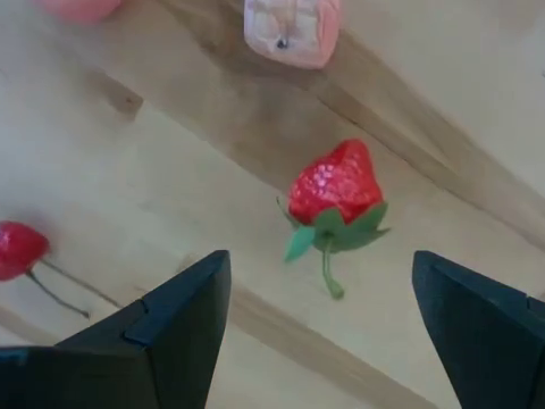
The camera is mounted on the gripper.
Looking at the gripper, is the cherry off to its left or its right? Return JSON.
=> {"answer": "left"}
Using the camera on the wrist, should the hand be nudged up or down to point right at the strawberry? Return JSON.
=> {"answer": "up"}
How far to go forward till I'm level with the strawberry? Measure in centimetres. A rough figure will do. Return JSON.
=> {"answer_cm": 1}
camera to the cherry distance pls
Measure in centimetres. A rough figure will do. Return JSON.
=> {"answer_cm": 14}
